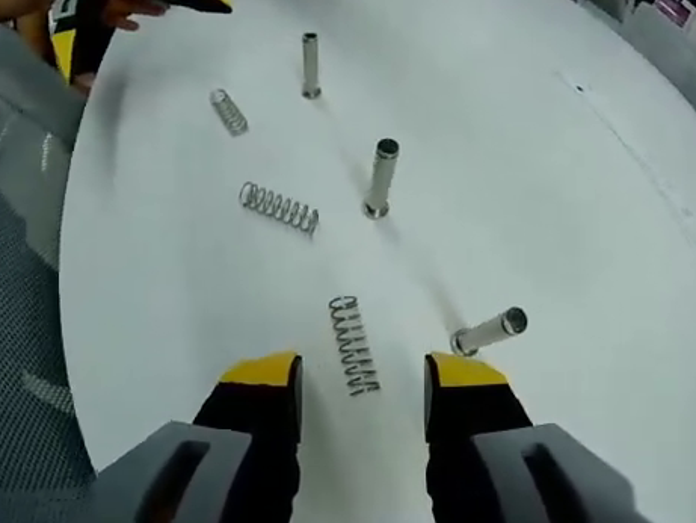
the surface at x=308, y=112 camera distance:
9.1 inches.
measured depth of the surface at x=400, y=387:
6.1 inches.
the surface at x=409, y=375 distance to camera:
6.2 inches.
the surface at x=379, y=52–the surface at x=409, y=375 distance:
11.8 inches.
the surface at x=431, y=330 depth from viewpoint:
6.6 inches.
